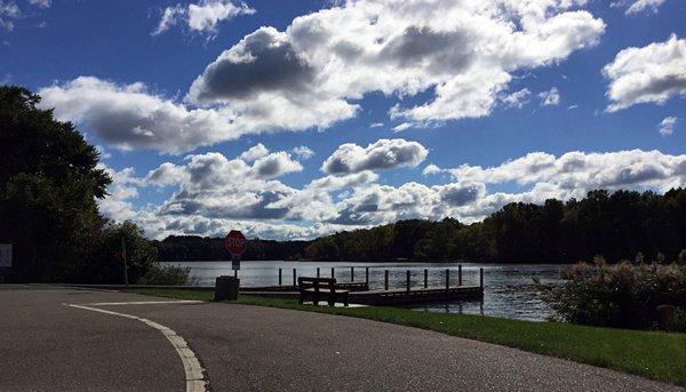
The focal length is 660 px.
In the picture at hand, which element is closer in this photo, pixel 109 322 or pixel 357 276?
pixel 109 322

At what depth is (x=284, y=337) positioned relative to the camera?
11.9m

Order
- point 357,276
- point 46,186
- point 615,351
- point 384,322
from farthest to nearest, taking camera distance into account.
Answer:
point 357,276 > point 46,186 > point 384,322 > point 615,351

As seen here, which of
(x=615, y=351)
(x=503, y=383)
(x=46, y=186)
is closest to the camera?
(x=503, y=383)

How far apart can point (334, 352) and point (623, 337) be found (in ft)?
18.9

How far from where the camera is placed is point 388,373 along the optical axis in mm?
8570

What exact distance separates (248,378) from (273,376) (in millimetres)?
328

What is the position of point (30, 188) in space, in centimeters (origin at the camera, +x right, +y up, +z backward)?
(-1765, 45, -3753)

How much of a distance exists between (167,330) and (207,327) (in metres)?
0.95

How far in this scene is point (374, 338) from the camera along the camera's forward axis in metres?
12.1

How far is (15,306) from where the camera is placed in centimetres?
1794

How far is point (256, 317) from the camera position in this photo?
15805mm

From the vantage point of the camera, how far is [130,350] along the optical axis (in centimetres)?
1020

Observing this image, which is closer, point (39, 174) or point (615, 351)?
point (615, 351)

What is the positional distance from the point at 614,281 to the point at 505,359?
10.9 meters

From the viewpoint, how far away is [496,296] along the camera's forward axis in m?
43.2

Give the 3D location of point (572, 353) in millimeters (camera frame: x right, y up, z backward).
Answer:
(3512, -2418, -10188)

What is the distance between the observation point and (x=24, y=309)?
17250 millimetres

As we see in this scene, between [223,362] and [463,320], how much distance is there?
306 inches

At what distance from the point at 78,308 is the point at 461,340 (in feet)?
35.8

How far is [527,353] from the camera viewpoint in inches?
414

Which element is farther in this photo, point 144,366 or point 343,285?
point 343,285

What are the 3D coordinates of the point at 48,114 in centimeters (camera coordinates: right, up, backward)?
(-2052, 566, -4634)
